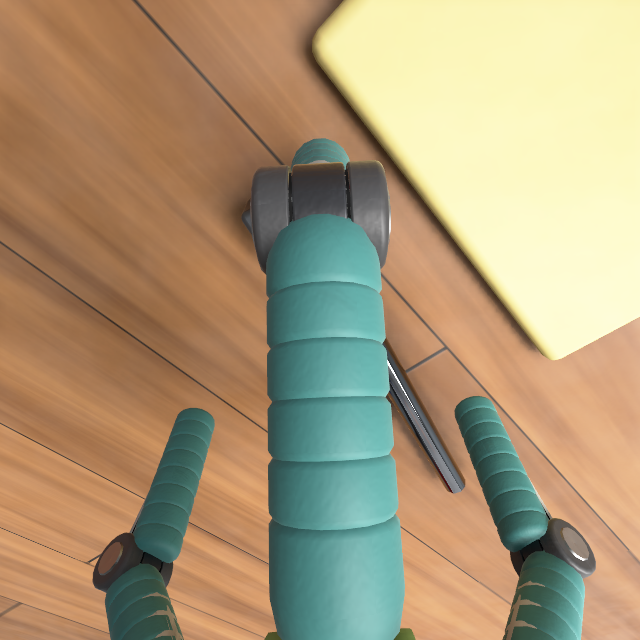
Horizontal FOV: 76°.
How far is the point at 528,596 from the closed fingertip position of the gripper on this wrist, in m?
0.08

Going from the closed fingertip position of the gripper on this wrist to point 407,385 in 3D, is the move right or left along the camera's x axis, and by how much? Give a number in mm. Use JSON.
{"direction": "right", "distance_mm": 47}

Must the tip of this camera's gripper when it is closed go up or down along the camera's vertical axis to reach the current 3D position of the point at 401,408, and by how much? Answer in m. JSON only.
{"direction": "down", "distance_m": 0.042}

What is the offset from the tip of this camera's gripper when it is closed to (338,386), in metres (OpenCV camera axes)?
(-0.002, -0.003, -0.092)

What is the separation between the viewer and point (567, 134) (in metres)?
0.16

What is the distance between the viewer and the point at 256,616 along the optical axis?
1.461 feet

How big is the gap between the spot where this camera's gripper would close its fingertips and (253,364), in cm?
12.0

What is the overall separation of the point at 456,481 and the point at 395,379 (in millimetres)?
108

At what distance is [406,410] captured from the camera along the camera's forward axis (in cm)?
24.1

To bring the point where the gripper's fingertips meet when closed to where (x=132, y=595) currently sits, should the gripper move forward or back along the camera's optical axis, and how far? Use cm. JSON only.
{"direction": "back", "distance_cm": 3.5}

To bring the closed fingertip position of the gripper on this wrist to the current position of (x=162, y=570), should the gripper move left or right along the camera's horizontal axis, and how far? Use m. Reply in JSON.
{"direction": "left", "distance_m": 0.046}

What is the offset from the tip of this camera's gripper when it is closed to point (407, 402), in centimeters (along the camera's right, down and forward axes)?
(4.8, 3.8, 10.5)

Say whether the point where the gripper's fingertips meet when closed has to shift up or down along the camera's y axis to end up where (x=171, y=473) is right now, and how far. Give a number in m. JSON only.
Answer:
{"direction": "down", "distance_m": 0.037}

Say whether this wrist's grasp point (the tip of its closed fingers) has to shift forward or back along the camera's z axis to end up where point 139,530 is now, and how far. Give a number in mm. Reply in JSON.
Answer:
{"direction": "back", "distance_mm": 21}

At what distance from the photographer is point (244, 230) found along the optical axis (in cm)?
19.6

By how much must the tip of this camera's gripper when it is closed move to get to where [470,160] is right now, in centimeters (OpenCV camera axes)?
(5.7, -7.4, 3.2)

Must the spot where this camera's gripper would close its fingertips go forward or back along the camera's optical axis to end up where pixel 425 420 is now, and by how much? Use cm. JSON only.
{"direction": "forward", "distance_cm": 11.7}

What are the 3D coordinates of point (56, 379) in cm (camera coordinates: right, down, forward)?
(-16.3, 3.7, 25.2)
